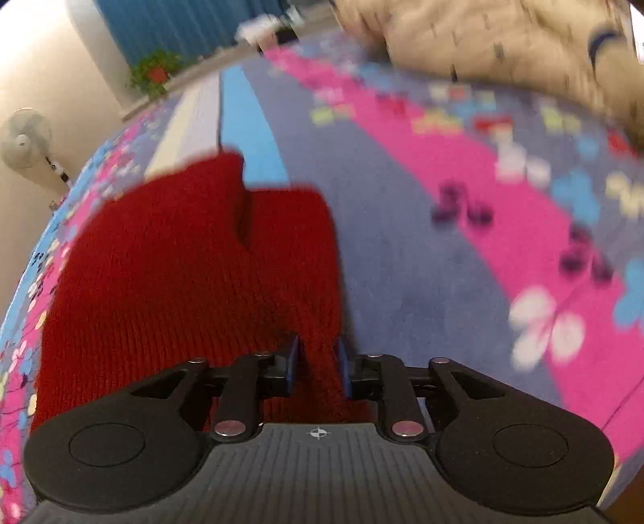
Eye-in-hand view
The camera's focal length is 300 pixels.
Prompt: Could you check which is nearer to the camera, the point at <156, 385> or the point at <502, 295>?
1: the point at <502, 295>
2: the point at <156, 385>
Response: 2

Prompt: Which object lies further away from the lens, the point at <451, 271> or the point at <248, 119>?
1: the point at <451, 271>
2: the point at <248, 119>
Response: 2

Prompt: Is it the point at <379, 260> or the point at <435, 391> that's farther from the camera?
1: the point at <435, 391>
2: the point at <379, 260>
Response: 2

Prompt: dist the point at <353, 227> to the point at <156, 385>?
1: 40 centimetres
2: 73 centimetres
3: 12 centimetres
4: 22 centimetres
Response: 4

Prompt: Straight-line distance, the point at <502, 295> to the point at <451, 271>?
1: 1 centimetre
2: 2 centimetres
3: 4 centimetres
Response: 3

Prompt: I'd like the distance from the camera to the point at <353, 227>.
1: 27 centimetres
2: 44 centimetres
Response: 1

